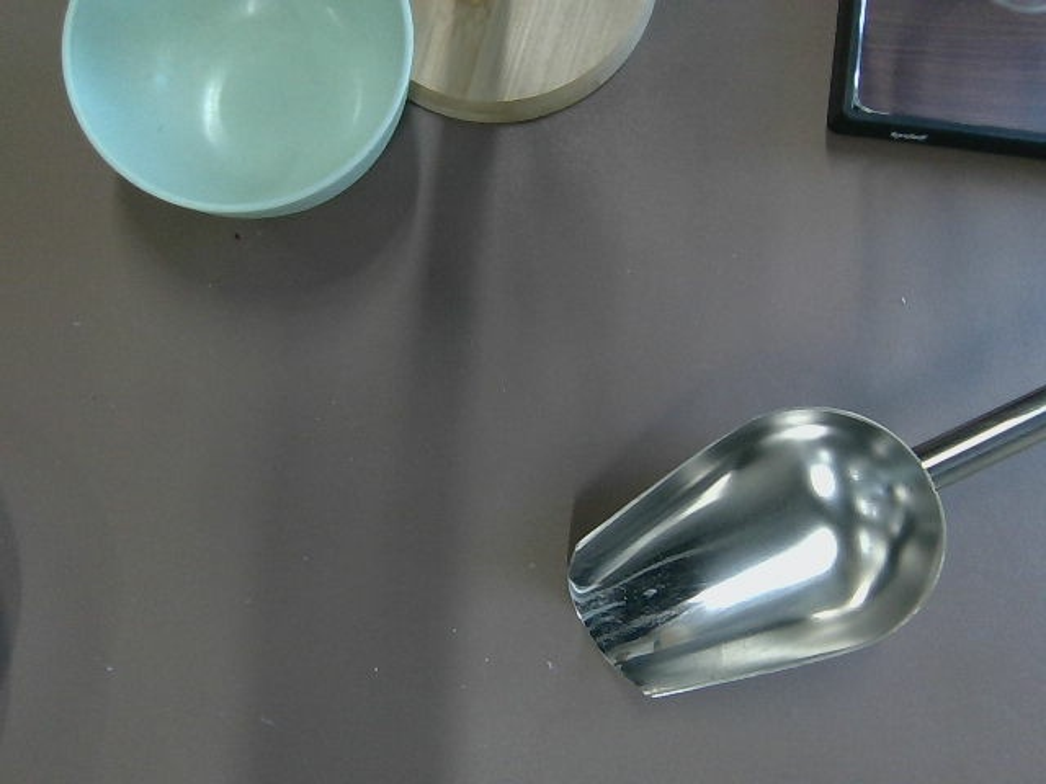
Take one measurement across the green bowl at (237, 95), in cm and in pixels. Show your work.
Physical size ≈ 12.5 cm
Opposite edges: (72, 109), (402, 109)
Size in pixels = 402 - 72 = 330 px
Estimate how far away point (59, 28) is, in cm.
34.6
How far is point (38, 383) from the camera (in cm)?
33.3
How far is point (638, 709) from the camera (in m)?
0.324
